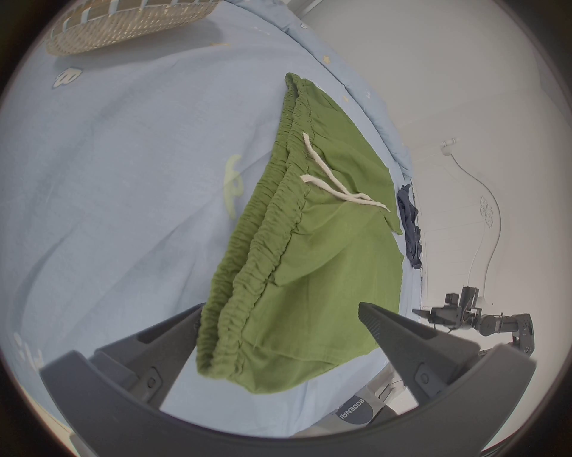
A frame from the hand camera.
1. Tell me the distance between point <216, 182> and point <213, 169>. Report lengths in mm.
12 mm.
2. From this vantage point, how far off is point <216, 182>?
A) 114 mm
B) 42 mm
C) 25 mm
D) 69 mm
A
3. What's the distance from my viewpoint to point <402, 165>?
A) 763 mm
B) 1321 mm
A
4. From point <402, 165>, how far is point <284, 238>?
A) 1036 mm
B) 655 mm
A
